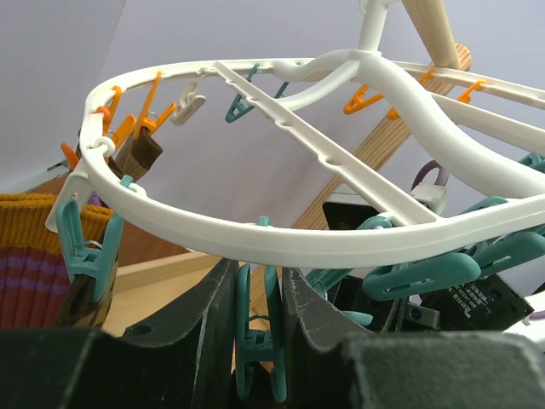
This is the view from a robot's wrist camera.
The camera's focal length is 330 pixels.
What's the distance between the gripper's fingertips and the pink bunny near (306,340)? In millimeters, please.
I can't spot any pink bunny.

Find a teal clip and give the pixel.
(255,342)

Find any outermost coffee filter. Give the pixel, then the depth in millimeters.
I can't see the outermost coffee filter here.

